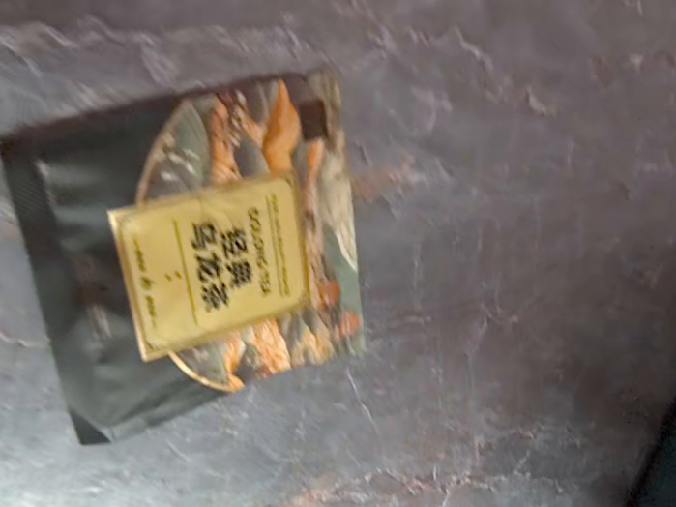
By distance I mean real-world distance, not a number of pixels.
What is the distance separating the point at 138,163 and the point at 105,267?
2.6cm

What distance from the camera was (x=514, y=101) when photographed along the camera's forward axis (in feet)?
0.704

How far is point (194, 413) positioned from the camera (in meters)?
0.184

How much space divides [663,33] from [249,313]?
169mm

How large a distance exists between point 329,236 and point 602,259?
11.9 cm

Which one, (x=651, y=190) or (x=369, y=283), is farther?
(x=651, y=190)

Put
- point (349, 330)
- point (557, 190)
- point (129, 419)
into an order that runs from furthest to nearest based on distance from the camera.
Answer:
1. point (557, 190)
2. point (349, 330)
3. point (129, 419)

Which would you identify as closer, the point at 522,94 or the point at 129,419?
the point at 129,419

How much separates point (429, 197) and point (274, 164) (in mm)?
56

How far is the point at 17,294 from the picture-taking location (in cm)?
15.0

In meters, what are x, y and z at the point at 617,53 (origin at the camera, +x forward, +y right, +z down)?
(0.232, 0.089, -0.060)

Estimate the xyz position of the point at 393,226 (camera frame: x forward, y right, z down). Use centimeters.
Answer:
(20.3, 1.5, -0.7)

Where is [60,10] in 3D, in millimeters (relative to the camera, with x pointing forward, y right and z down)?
(142, -63, -51)

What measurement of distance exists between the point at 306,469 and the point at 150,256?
8.8cm

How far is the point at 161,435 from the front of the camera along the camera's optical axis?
0.590ft

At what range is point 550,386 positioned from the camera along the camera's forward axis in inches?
10.20

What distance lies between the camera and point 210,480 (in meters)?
0.191

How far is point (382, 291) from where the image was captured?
0.207 m

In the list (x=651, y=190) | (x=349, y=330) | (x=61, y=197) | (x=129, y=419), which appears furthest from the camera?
(x=651, y=190)

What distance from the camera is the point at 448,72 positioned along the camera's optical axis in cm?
19.9

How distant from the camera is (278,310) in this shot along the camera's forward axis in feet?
0.605

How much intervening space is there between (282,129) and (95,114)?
0.049m

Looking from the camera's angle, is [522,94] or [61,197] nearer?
[61,197]
